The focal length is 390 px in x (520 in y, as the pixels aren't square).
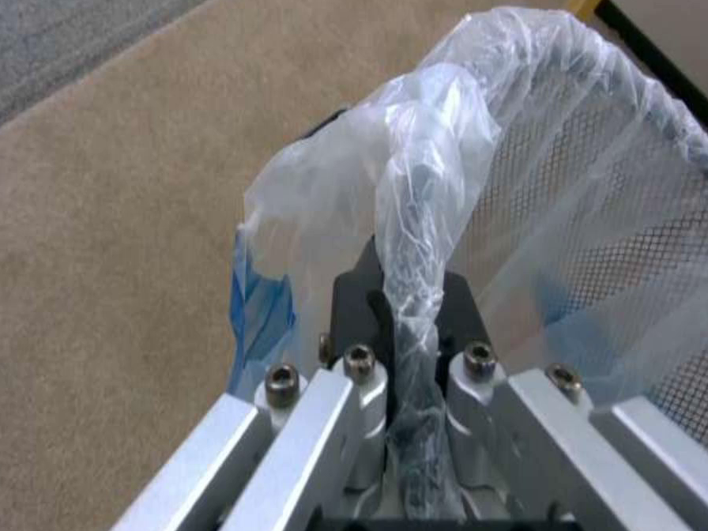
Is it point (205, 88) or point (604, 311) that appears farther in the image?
point (205, 88)

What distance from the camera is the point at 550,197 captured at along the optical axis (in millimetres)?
197

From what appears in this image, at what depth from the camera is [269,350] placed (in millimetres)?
188

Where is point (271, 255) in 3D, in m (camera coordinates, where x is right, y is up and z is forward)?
(-0.039, 0.004, 0.180)

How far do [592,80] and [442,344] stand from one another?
0.12 m

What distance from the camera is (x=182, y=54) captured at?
56.1cm

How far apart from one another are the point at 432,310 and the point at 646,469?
51 millimetres

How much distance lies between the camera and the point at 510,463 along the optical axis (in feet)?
0.28

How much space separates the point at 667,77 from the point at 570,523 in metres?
1.61

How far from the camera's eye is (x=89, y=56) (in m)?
0.50

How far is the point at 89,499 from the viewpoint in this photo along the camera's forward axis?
0.34m

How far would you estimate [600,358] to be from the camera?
22.1cm

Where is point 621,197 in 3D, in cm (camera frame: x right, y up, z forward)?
(13.6, 2.6, 19.2)

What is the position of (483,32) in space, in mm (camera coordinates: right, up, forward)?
(45, 61, 133)

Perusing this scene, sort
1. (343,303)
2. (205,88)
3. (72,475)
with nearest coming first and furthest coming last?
(343,303), (72,475), (205,88)

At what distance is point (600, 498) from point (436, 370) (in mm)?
46

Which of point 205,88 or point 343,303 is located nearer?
point 343,303

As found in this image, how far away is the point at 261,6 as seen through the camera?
66.2 cm

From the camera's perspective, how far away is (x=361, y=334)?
0.10 metres

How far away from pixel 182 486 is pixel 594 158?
0.20m

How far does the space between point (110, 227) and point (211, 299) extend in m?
0.13

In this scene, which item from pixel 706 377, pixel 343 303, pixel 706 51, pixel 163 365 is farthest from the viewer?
pixel 706 51

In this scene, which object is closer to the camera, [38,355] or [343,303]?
[343,303]
